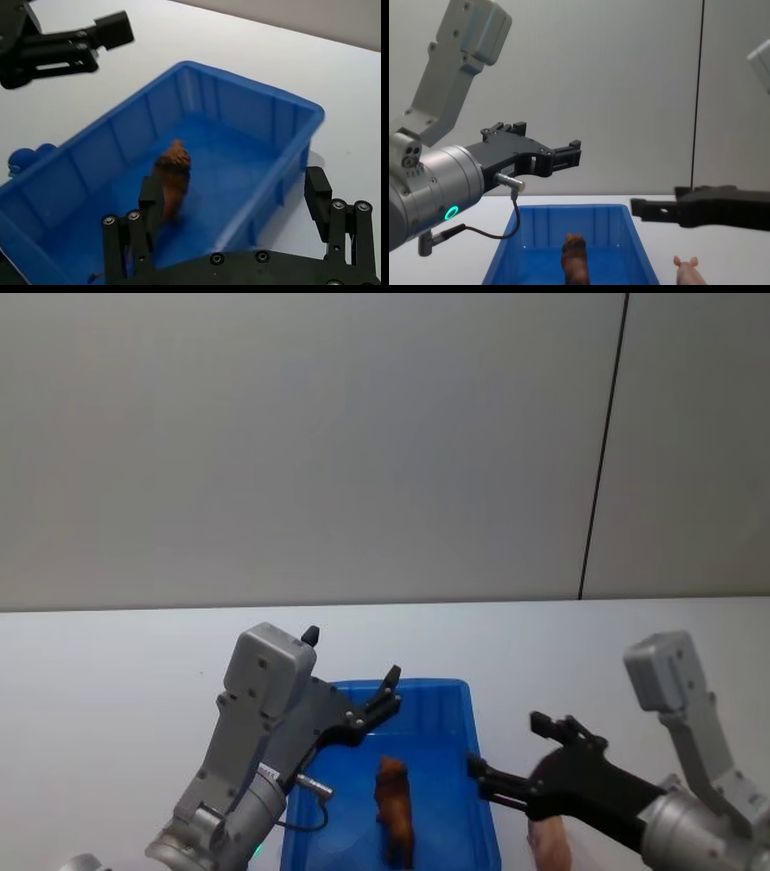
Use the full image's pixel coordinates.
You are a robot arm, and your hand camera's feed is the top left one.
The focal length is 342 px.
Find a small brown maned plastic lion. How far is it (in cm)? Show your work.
Location: (175, 175)
Edge pixels: (167, 220), (173, 141)
Span in pixels = √((173 − 167)² + (220 − 141)²) = 79 px
Actual span ≈ 7.3 cm
Depth = focal length × actual span / span in pixels = 342 × 7.3 / 79 = 31.6 cm
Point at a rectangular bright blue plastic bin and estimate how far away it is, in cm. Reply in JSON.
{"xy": [247, 92], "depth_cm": 35.7}
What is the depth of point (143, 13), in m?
0.691
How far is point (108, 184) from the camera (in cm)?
34.8
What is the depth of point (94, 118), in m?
0.444
